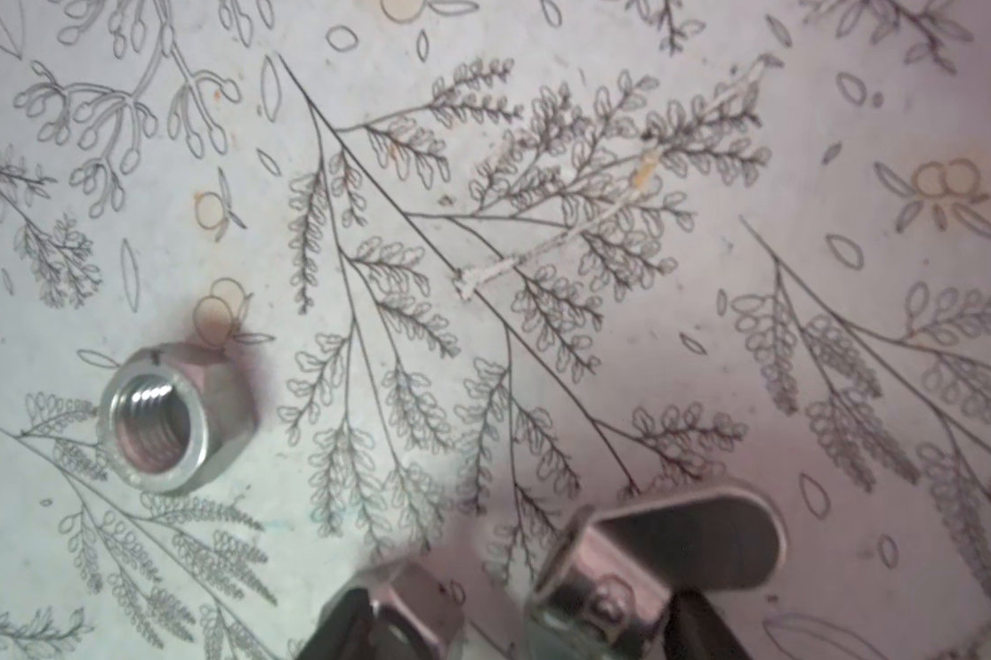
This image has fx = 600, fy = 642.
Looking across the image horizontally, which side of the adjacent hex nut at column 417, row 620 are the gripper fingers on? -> Right
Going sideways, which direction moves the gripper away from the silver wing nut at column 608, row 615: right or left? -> Left
